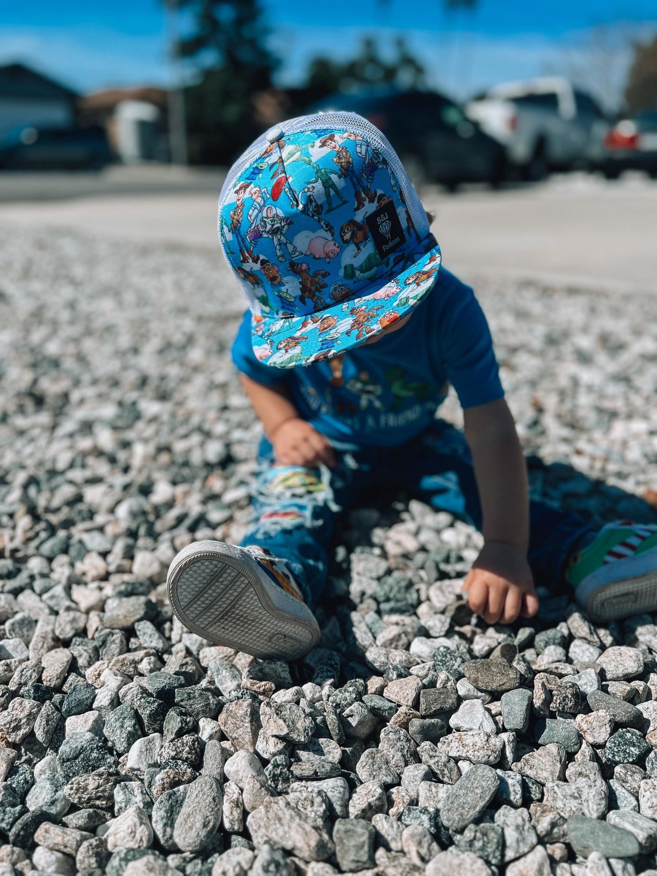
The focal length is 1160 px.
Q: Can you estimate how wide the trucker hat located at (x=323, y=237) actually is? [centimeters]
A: 17.7 centimeters
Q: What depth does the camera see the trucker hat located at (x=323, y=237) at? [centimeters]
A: 97.1 centimeters
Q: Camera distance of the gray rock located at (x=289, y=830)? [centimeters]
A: 85.7 centimeters
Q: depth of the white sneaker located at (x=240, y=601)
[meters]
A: 0.954 meters
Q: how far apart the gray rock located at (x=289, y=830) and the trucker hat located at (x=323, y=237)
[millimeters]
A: 472 millimeters
